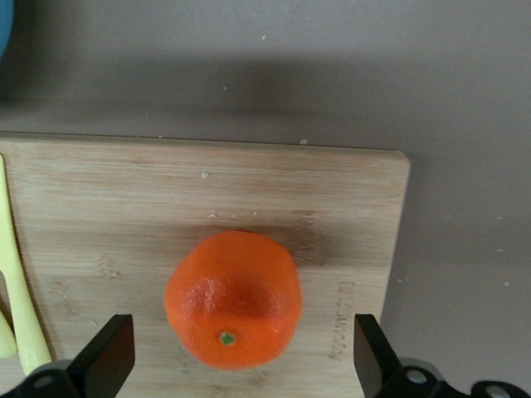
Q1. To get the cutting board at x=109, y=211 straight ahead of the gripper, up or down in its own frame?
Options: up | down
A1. up

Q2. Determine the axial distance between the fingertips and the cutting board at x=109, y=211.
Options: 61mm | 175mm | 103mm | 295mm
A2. 61mm

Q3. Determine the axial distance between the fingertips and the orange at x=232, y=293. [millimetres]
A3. 14mm.

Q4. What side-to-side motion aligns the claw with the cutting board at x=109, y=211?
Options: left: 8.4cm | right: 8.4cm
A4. left: 8.4cm

